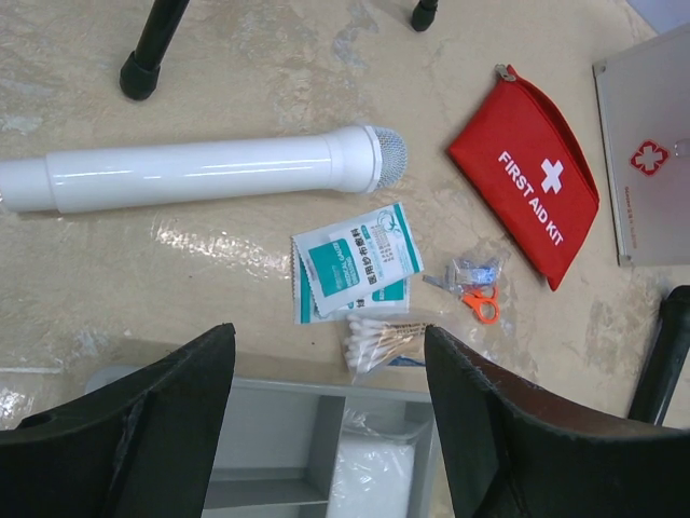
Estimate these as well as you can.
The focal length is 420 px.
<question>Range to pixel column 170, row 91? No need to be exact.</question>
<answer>255 mm.</answer>
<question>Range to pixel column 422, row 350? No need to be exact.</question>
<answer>330 mm.</answer>
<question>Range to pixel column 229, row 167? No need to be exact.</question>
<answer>240 mm.</answer>
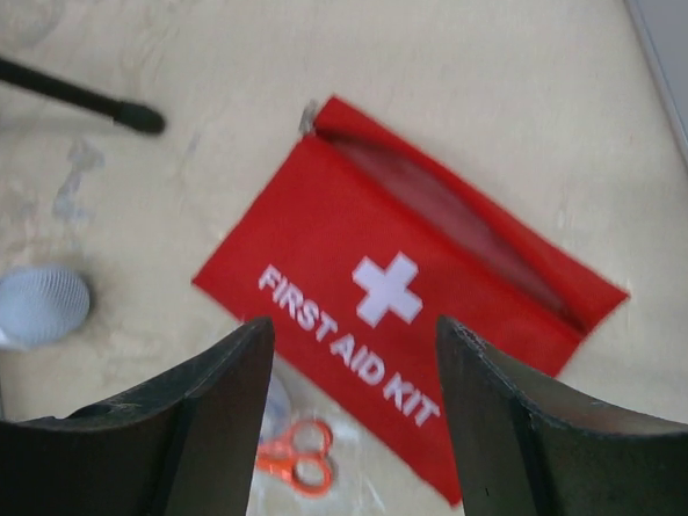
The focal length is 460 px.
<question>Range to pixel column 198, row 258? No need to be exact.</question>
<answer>283 mm.</answer>
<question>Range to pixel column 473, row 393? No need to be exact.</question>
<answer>95 mm.</answer>
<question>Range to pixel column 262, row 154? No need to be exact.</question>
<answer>278 mm.</answer>
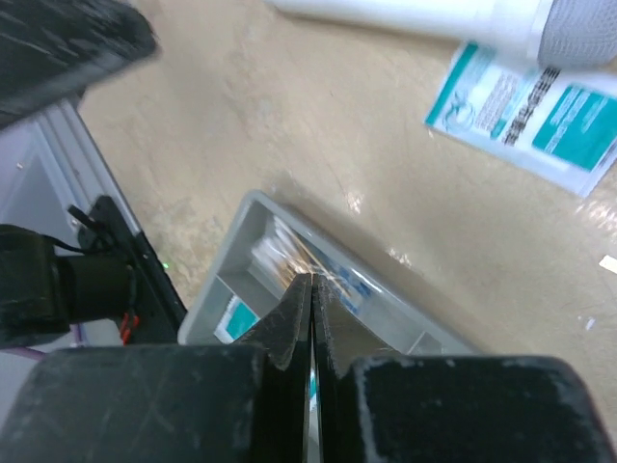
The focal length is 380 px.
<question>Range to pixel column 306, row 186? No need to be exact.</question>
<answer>280 mm.</answer>
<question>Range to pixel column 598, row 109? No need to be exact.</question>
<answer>186 mm.</answer>
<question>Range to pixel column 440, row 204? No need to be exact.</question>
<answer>230 mm.</answer>
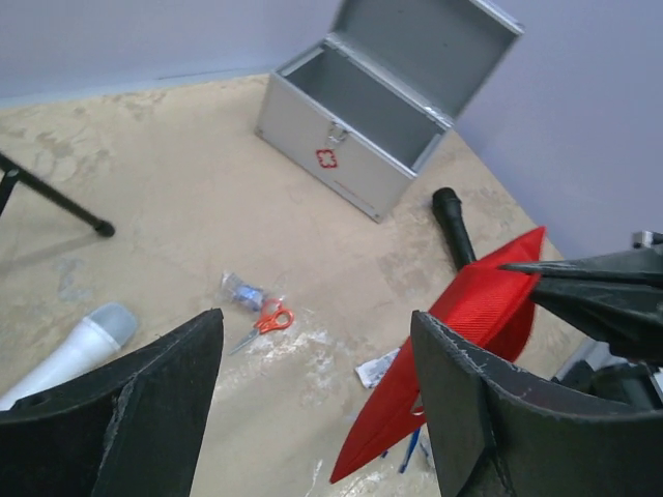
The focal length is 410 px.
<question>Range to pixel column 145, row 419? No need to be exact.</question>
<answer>86 mm.</answer>
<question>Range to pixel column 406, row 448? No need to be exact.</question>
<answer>482 mm.</answer>
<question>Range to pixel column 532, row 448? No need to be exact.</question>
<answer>60 mm.</answer>
